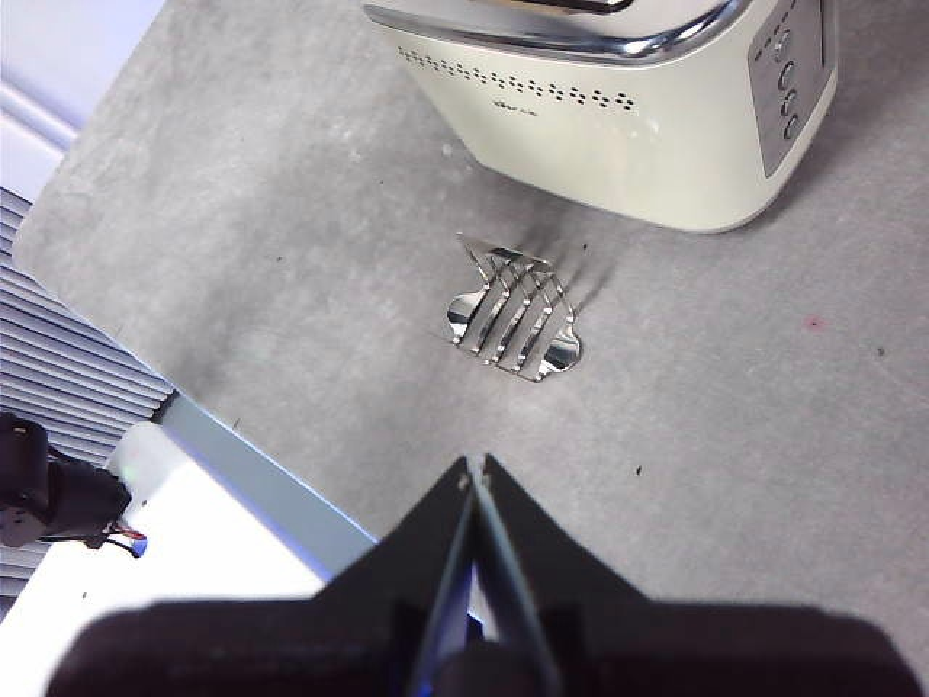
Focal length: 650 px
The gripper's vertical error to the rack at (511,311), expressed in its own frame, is 7.7 centimetres down.
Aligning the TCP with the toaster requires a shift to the right.
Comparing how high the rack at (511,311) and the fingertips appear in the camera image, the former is higher.
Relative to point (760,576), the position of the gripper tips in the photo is higher.
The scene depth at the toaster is 33.5 centimetres.
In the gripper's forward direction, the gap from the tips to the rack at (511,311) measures 35.0 centimetres.
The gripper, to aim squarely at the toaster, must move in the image up.
